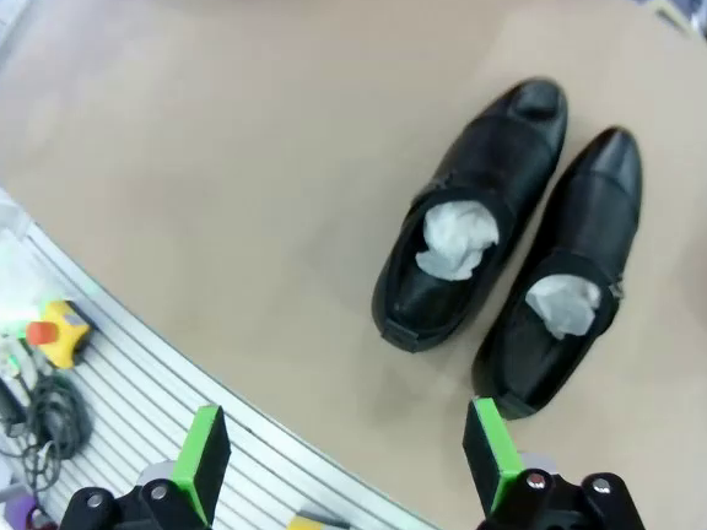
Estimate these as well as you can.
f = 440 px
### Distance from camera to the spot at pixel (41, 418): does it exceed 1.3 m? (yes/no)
no

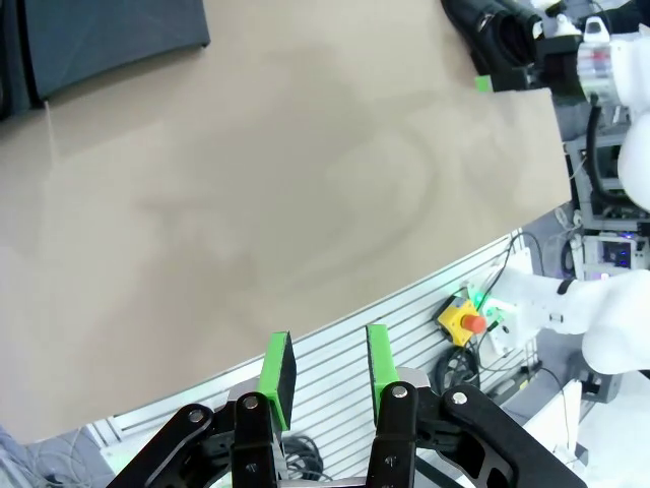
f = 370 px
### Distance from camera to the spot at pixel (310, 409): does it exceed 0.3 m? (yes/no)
yes

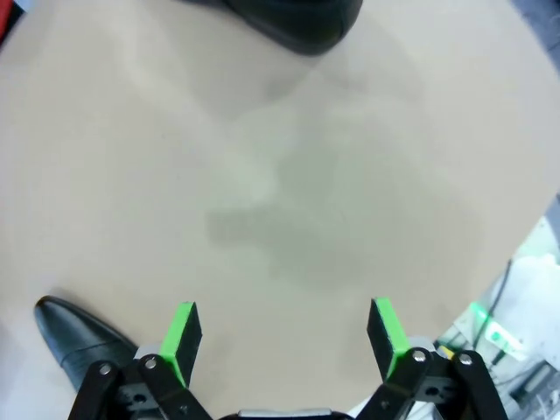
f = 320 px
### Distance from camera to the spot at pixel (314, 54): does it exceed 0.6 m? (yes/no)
no

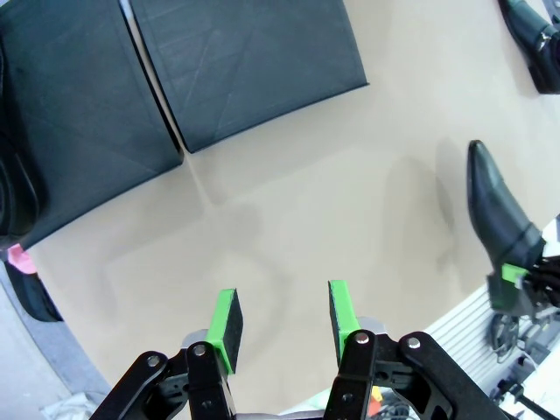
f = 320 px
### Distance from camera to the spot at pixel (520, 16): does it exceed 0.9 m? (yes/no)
no

